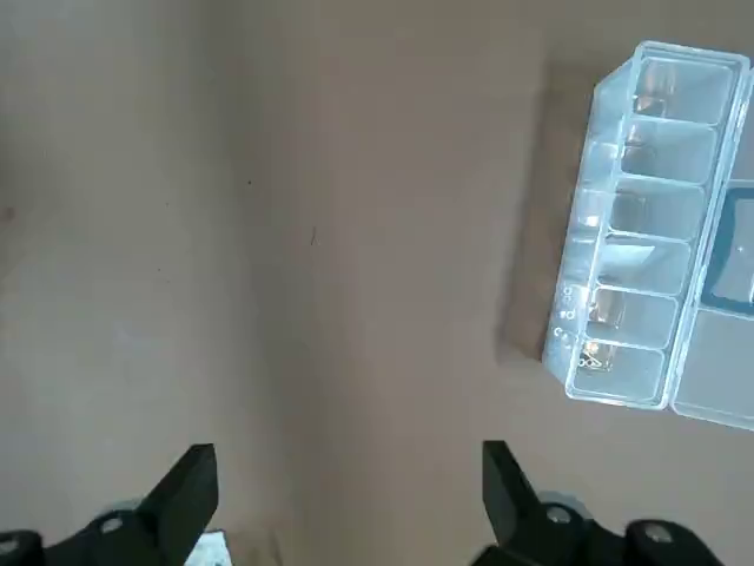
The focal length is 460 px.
Operator: How far forward, along the gripper's axis, is the box near (632, 295) from the tips of the jaws, in millimeters? Format: JSON
Robot: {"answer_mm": 346}
Operator: How far should you strafe to line up with the box near (632, 295), in millimeters? Format: JSON Count right as positive.
Robot: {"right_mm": 286}
Operator: I'm the arm. In my wrist camera, how far is the box near (632, 295) above or below where I'm pointing, in millimeters? Format: JSON Use signs: + is up.
Robot: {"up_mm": 3}
